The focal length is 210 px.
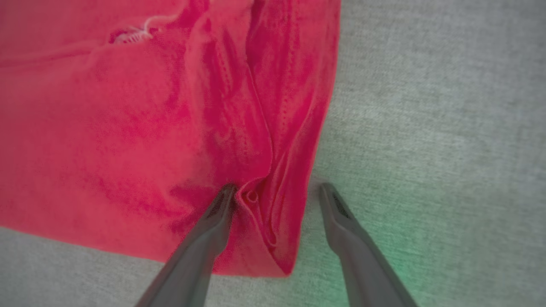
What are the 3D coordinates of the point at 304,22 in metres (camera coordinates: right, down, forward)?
(0.014, -0.056, 0.088)

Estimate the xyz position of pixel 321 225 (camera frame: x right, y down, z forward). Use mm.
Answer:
(23, 33, 95)

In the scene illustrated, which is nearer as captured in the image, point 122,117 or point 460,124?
point 460,124

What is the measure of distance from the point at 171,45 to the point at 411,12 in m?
0.111

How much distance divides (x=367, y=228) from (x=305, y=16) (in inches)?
3.80

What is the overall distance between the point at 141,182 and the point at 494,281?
0.556ft

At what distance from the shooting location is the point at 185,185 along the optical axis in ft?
0.329

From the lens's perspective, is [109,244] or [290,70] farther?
[109,244]

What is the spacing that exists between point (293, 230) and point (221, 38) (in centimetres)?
9.2

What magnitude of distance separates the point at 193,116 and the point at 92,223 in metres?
0.085

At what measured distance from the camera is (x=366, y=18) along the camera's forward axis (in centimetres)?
9.1

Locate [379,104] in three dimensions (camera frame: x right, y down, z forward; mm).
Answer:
(47, -21, 90)

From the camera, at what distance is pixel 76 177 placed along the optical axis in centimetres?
11.2

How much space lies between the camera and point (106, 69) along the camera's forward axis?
0.341 feet

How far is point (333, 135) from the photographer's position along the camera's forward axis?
93mm

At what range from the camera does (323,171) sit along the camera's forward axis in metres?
0.094

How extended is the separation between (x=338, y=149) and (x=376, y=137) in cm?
1.7

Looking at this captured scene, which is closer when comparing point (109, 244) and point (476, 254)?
point (476, 254)

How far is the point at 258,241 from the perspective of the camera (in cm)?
9.5

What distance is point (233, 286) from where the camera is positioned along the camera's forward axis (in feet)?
0.343

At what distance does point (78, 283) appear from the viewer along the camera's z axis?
0.401 feet
